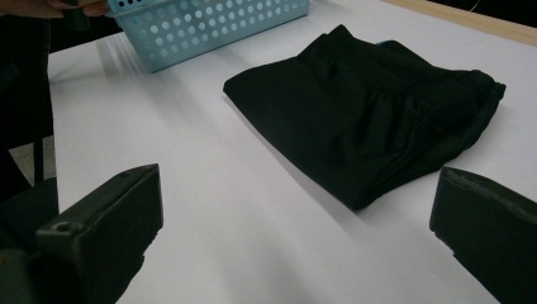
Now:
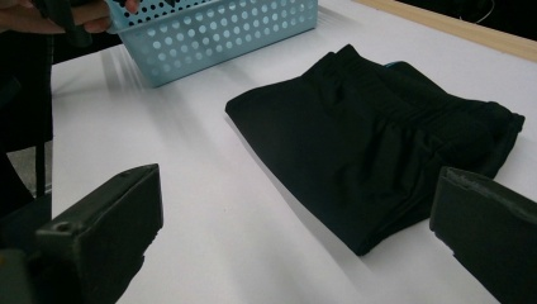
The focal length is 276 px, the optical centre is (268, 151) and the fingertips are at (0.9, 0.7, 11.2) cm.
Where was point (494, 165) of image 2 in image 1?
[478, 127]
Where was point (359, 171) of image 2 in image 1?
[353, 138]
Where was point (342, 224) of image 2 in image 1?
[338, 183]
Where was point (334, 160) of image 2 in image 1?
[330, 129]
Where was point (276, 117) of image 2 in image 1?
[273, 93]
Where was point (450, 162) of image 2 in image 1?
[438, 124]
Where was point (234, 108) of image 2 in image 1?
[232, 87]
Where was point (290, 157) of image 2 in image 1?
[288, 128]
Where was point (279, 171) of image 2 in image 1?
[277, 143]
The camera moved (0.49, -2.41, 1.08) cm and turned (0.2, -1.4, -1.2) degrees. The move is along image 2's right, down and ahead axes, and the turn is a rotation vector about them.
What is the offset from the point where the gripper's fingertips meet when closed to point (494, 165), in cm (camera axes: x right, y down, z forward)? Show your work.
Same point in image 1: (478, 127)
Lens distortion: small
Without the rotation = (478, 127) rotated by (-0.2, 1.4, 1.2) degrees = (489, 132)
Parallax in y = 132 - 165 = -33 px
Pixels from centre = 132 - 151 = -19 px
Depth = (focal length * move down - pixels from centre * move ahead) / parallax = (276 * (-2.41) - (-19) * 1.08) / (-33) = (-665.16 - (-20.52)) / (-33) = -644.64 / (-33) = 19.5 cm
Right of the camera ~ 16.2 cm
Down from the camera ~ 1.0 cm
From the fingertips = (right, down, depth) - fingertips = (16.2, 1.0, 19.5) - (0.9, 0.7, 11.2) = (15.3, 0.3, 8.3) cm
Would the fingertips close on that exact spot? no
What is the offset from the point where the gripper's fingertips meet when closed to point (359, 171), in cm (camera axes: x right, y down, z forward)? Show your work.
Same point in image 1: (353, 138)
Lens distortion: small
Without the rotation = (353, 138) rotated by (-0.2, 1.4, 1.2) degrees = (361, 141)
Parallax in y = 141 - 171 = -30 px
Pixels from centre = 141 - 151 = -10 px
Depth = (focal length * move down - pixels from centre * move ahead) / parallax = (276 * (-2.41) - (-10) * 1.08) / (-30) = (-665.16 - (-10.8)) / (-30) = -654.36 / (-30) = 21.8 cm
Right of the camera = (x - centre x) * depth / focal length = (359 - 268) * 21.8 / 276 = 7.2 cm
Down from the camera = (y - centre y) * depth / focal length = (171 - 151) * 21.8 / 276 = 1.6 cm
From the fingertips = (right, down, depth) - fingertips = (7.2, 1.6, 21.8) - (0.9, 0.7, 11.2) = (6.3, 0.9, 10.6) cm
Would the fingertips close on that exact spot? no
